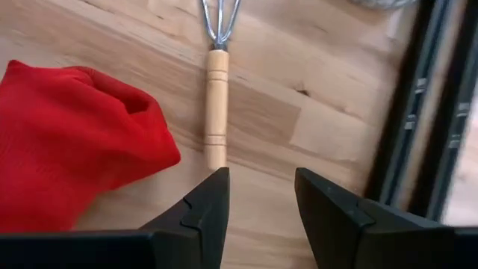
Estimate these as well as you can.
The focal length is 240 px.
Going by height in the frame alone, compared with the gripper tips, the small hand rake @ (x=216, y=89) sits higher.
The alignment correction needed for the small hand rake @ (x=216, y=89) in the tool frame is 3.2cm to the left and 2.2cm up.
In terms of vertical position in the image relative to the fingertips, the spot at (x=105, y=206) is further down.
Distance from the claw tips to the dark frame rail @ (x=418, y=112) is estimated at 20.3cm.
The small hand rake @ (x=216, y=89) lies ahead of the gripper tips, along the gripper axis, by 9.5cm.
